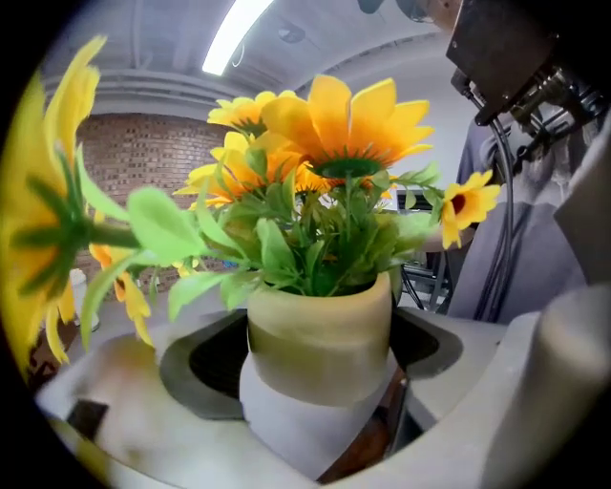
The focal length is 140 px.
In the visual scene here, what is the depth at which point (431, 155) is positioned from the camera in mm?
930

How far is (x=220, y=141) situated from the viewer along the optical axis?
1.456 metres
